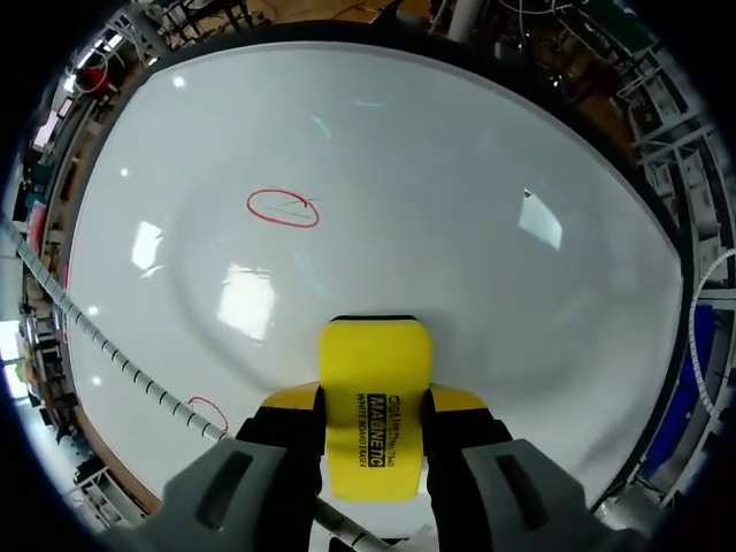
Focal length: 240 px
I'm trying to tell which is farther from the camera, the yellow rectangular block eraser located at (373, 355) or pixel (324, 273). pixel (324, 273)
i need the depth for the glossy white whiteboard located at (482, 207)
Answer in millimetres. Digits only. 125
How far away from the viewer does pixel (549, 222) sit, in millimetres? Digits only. 125
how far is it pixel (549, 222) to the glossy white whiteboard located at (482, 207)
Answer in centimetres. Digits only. 5.2
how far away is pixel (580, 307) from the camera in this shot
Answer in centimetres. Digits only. 12.3
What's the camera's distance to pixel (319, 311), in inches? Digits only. 4.9
